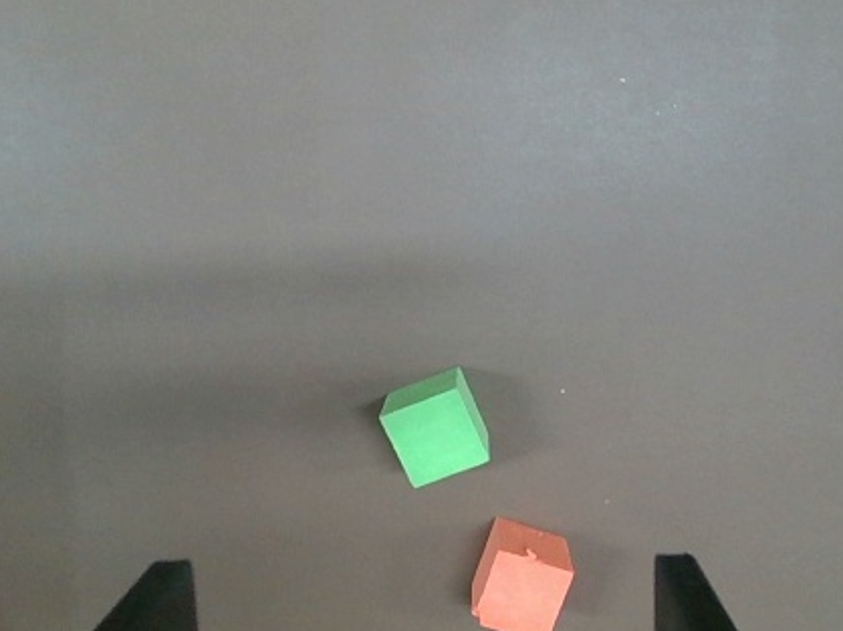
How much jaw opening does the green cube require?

6.5 cm.

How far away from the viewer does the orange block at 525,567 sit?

57.1 cm.

